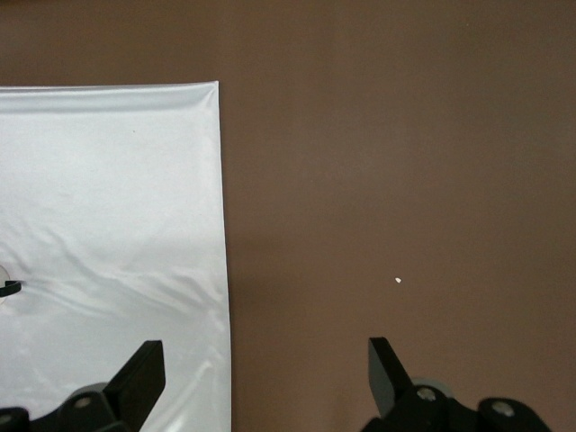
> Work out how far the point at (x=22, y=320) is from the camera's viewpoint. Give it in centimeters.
61 centimeters
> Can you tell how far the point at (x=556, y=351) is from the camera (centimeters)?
63 centimeters
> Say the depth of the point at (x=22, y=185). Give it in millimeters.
598 millimeters
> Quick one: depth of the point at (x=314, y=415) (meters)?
0.63 meters
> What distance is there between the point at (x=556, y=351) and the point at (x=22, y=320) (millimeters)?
964 millimeters
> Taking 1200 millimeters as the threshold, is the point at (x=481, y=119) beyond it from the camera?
Nope
